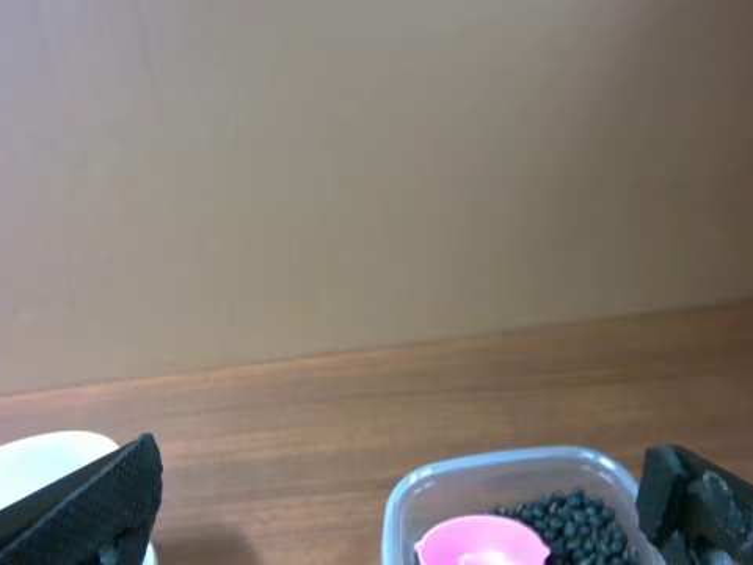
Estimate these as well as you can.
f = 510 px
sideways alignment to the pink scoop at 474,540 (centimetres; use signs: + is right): 4.1
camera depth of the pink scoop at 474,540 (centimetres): 32.5
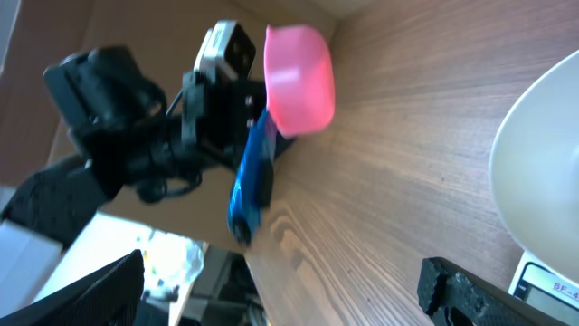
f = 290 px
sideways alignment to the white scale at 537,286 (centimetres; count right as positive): 20.7
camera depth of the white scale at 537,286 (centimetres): 24.0
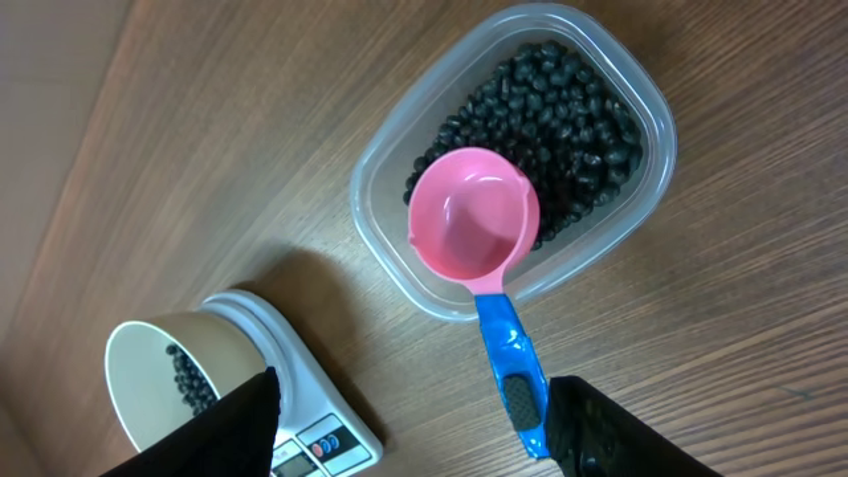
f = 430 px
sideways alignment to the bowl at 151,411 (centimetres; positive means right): -26.2
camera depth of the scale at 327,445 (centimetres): 40.1
